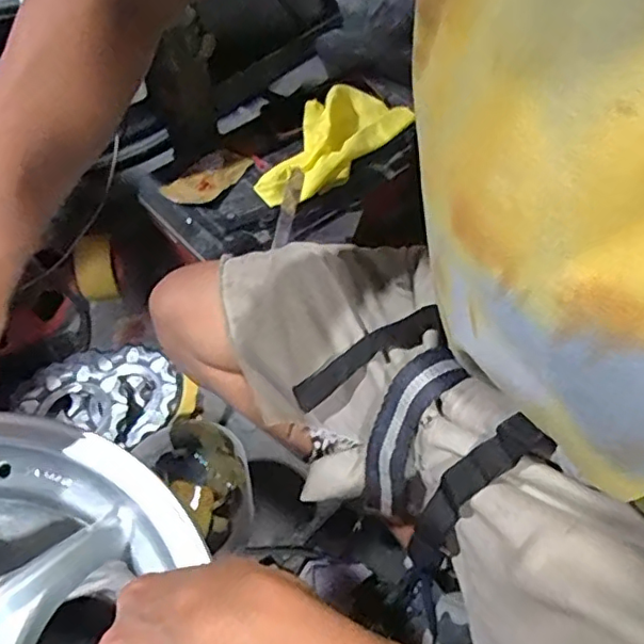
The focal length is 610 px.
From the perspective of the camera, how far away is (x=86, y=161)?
16.39 inches

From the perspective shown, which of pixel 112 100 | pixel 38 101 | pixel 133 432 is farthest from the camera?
pixel 133 432

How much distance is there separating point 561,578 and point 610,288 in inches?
7.10

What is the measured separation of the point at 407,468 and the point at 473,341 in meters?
0.214

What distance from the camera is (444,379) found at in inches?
17.14

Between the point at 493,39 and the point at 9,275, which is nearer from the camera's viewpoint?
the point at 493,39

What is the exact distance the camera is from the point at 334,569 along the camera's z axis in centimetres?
66.5

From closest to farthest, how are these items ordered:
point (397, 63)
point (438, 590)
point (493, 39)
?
1. point (493, 39)
2. point (438, 590)
3. point (397, 63)

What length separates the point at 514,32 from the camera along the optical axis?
211 mm

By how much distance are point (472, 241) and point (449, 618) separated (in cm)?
43.5

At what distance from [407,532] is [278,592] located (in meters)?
0.408

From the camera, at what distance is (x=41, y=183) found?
15.01 inches

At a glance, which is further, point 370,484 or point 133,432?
point 133,432

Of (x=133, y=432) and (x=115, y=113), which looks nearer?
(x=115, y=113)

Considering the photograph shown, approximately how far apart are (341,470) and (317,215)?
1.139 ft

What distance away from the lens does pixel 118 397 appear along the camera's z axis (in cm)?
77.5

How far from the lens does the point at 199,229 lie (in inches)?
28.88

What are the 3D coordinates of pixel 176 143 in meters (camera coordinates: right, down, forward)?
(-0.197, -0.242, 0.825)

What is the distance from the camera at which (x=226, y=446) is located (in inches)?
27.20

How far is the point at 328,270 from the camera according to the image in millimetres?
578

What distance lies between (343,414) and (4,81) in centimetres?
35.4

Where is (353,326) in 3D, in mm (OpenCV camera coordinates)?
(27, 4, 528)

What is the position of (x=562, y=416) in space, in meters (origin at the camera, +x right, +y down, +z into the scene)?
(0.104, 0.041, 0.262)
